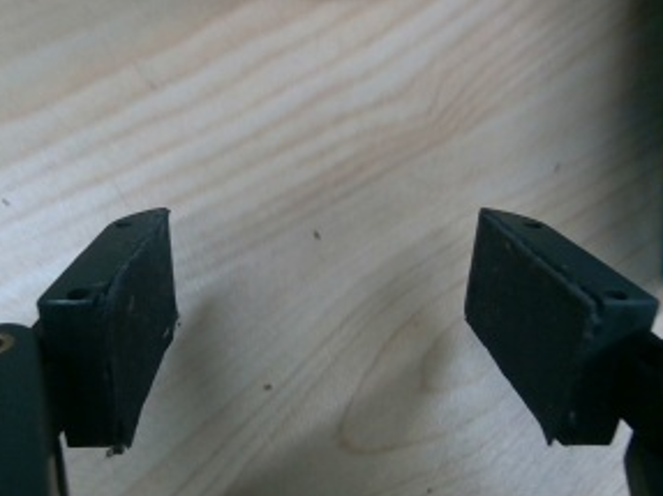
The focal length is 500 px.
What's the camera's distance to the spot at (416, 393) (metres)?
Answer:
0.110
What distance is the spot at (483, 487) from the camera at (metres)?
Answer:
0.104
What distance separates the spot at (269, 169) from the camera (metres)?
Answer:
0.128
